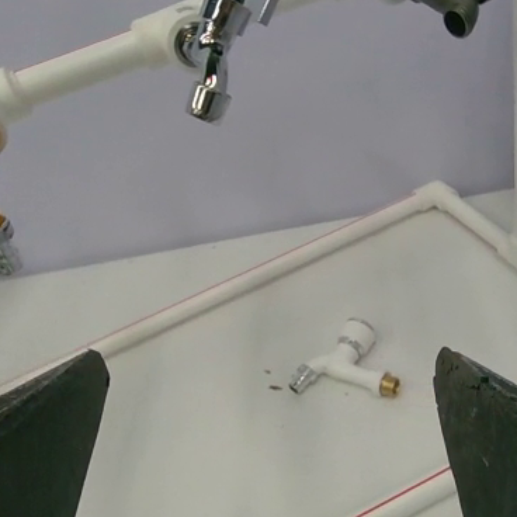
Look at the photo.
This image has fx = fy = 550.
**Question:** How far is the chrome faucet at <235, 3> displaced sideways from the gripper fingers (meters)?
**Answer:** Maybe 0.023 meters to the left.

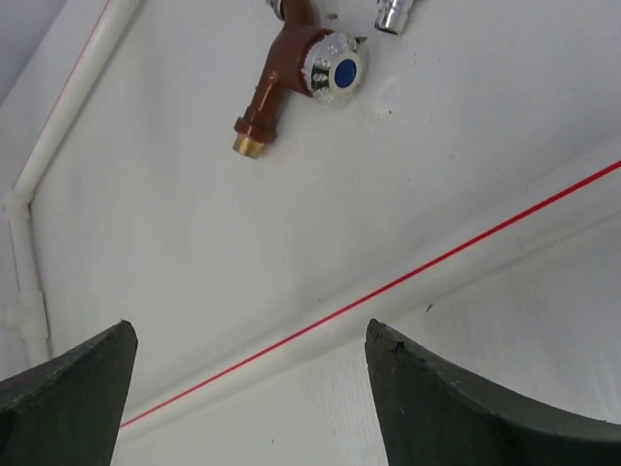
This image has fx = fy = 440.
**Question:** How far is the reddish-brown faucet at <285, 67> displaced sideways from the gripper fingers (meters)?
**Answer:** Maybe 0.019 meters to the right.

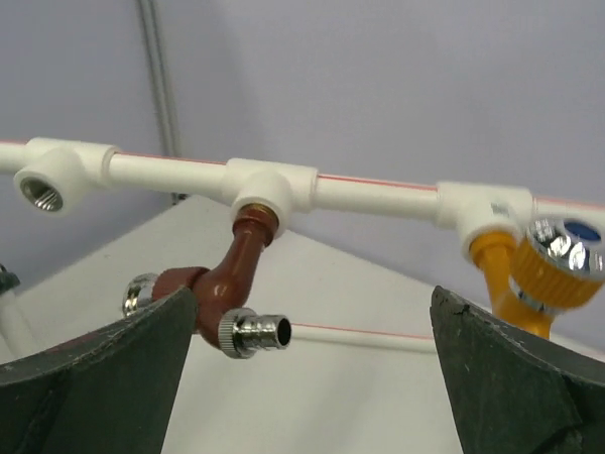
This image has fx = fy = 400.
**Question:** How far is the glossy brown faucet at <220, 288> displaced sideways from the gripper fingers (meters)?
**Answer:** Maybe 0.049 meters to the left.

